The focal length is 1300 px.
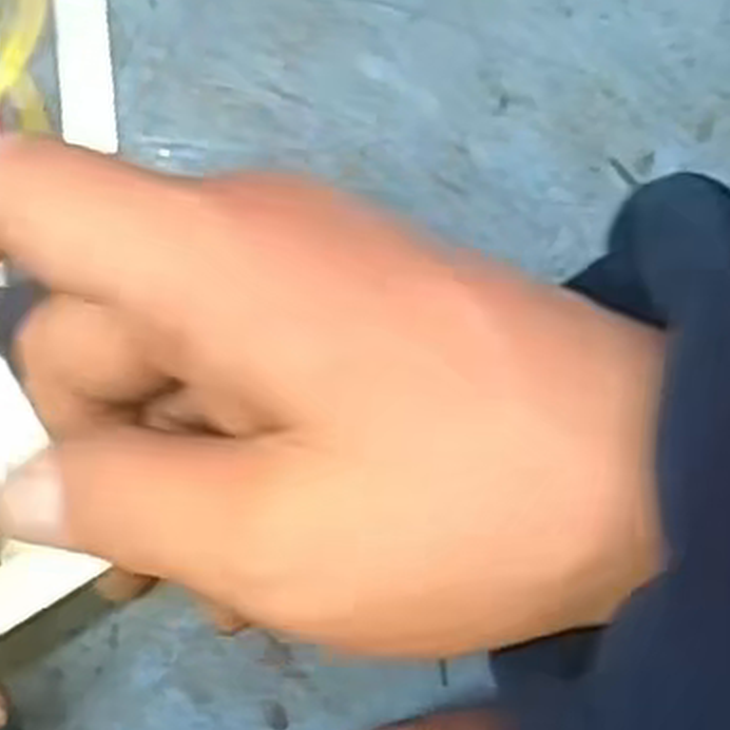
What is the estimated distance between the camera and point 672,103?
0.950ft

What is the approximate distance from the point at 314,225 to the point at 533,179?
99 mm

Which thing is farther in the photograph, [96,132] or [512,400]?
[96,132]

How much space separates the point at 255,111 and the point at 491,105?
0.175ft

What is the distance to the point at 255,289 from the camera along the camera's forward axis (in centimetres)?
20.2

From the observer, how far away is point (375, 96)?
292 millimetres

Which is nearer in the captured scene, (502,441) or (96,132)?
(502,441)

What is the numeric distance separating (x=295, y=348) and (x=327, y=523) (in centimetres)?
2.7

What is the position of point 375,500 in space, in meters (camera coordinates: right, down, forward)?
(0.002, 0.020, 0.196)

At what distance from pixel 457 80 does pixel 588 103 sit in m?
0.030

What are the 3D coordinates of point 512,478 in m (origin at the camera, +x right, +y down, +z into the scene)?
(0.022, 0.017, 0.197)

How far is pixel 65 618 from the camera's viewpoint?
30.0 cm

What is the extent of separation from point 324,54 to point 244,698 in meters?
0.148

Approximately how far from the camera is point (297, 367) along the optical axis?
0.653 feet

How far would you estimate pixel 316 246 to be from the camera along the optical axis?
204 mm

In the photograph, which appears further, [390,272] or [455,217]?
[455,217]

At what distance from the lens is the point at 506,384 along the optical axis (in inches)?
7.87

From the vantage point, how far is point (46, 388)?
24.2 centimetres

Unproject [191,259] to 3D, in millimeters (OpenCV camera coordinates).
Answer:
(-28, -17, 207)

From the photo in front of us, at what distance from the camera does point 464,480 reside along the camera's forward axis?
0.197 metres
